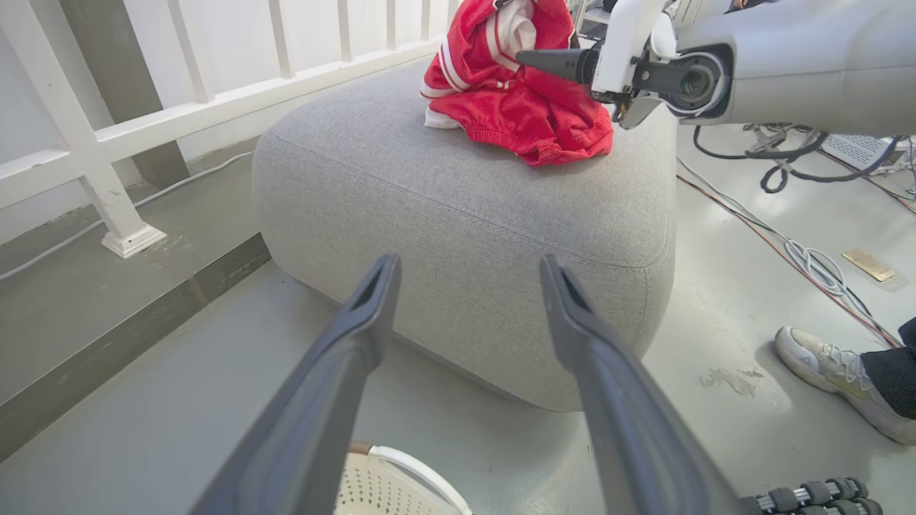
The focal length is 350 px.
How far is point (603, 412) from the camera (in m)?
0.067
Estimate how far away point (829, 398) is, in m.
0.616
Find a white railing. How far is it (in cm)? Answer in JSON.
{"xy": [92, 143], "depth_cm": 46.7}
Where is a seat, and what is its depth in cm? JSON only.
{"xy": [464, 200], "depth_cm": 35.8}
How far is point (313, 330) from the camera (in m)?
0.585
